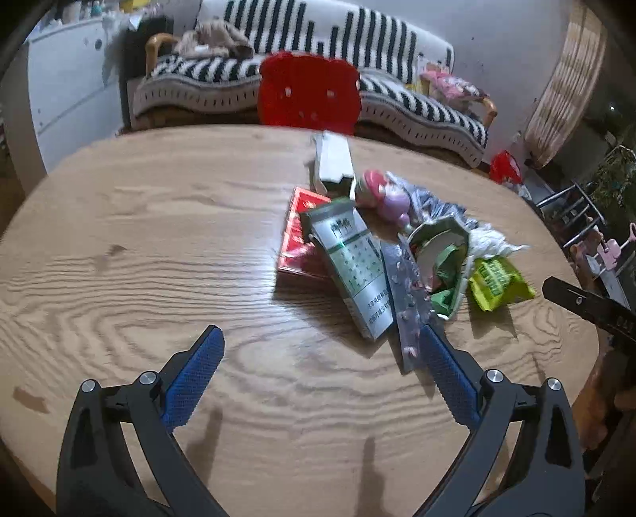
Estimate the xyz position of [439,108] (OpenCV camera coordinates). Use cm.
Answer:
(53.6, -66.5, 84.9)

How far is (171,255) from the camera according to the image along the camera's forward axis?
0.18 m

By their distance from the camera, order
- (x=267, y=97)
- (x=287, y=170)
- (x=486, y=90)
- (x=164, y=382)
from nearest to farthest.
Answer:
(x=164, y=382) < (x=287, y=170) < (x=267, y=97) < (x=486, y=90)

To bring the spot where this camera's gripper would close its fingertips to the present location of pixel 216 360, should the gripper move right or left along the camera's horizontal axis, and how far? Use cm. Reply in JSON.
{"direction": "left", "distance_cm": 4.7}

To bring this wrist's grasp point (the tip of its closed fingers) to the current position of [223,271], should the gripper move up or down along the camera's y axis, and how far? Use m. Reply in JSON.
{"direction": "up", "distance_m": 0.023}

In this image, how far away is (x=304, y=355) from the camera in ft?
0.53

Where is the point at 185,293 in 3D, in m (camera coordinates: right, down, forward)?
(-0.103, 0.028, 0.167)

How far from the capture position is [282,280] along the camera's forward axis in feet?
0.64

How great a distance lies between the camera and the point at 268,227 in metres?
0.23

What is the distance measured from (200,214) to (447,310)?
0.24 m

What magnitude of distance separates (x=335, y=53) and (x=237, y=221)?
1319 millimetres

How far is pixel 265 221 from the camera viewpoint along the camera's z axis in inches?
9.14

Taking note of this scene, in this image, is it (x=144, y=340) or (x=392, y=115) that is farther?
(x=392, y=115)

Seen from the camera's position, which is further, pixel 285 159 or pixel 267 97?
pixel 267 97

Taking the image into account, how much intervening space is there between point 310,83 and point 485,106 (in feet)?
3.26

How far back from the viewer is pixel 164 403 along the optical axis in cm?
5.6

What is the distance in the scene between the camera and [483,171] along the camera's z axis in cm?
185.9

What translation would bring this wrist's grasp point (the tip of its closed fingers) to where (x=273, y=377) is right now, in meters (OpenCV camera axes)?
(-0.030, 0.044, 0.016)

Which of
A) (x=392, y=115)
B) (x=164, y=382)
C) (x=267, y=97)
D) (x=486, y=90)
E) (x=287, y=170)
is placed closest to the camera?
(x=164, y=382)

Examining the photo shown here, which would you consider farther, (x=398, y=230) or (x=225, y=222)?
(x=398, y=230)

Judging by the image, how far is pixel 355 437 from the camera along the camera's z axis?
0.422ft

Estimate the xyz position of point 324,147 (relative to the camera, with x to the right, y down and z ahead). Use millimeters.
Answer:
(6, -134, 277)

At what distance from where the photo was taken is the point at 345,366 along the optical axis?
161mm

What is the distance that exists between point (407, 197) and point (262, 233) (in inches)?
6.26

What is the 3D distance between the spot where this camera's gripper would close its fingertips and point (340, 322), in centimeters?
5.7

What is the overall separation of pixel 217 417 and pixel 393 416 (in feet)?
0.39

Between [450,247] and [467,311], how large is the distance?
0.08 meters
